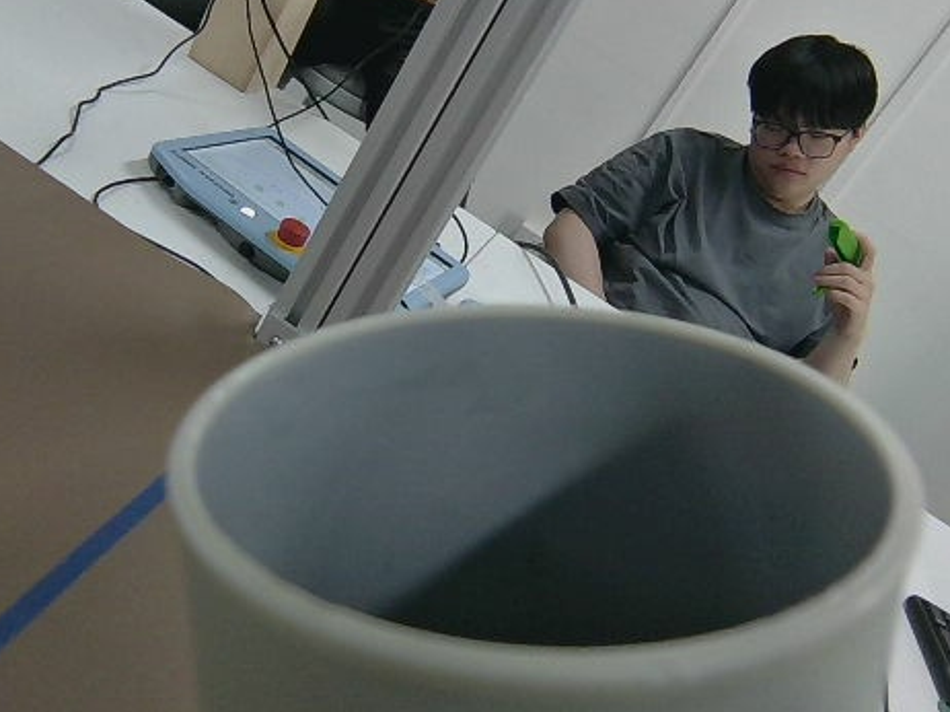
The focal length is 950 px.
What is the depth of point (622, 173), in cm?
166.1
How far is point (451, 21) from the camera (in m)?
0.50
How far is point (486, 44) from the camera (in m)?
0.49
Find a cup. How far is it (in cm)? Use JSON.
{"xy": [498, 536], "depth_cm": 15.0}
